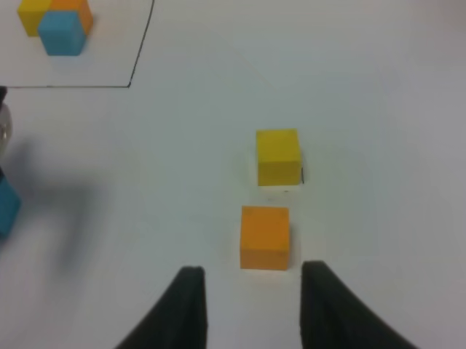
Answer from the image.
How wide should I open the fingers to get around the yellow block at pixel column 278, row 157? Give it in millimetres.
41 mm
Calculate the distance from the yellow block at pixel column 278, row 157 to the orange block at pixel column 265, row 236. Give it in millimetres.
84 mm
